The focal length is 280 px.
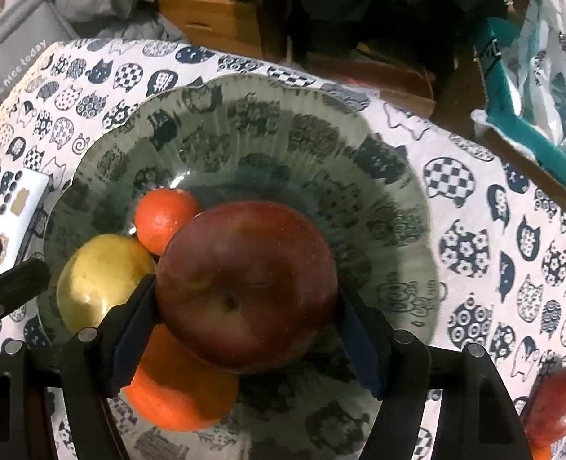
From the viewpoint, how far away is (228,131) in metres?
0.201

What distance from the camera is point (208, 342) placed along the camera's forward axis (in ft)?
0.298

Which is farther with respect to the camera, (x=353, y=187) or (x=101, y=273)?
(x=353, y=187)

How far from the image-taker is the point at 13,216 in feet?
0.614

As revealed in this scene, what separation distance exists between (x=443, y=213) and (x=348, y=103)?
10.7 cm

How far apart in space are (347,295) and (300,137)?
5.15 inches

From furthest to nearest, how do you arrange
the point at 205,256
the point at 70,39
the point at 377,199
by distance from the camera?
the point at 70,39 > the point at 377,199 > the point at 205,256

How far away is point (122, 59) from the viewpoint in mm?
222

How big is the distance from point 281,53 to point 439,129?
2.055ft

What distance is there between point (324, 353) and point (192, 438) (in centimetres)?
11.1

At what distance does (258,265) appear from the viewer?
0.090m

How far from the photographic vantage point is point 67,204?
15.9 centimetres

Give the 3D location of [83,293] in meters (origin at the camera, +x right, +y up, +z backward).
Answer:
(-0.106, -0.037, -0.119)

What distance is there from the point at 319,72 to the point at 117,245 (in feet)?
1.901

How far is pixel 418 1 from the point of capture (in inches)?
11.26

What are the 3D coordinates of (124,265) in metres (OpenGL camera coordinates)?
(-0.089, -0.022, -0.138)

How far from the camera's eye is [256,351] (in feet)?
0.296

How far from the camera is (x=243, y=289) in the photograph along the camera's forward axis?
0.292ft

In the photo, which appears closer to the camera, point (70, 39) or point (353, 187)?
point (353, 187)

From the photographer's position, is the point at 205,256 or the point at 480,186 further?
the point at 480,186

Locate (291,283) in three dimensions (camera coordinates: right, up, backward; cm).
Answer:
(0.3, -1.8, -9.2)

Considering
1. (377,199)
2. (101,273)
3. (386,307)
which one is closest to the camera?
(101,273)

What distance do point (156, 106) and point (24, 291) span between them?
173 mm
